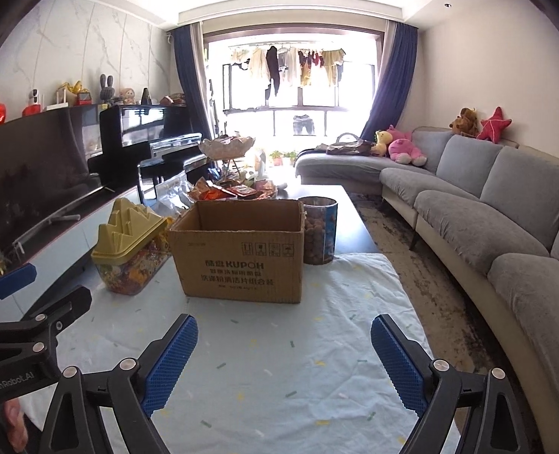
* **shallower of the round tub seen at (320,230) and the dark table seen at (351,219):** the round tub
* **shallower of pixel (229,158) and pixel (426,84):** pixel (229,158)
* **shallower of pixel (449,309) and pixel (198,367):** pixel (198,367)
* **shallower of pixel (428,241) and pixel (402,144):** pixel (428,241)
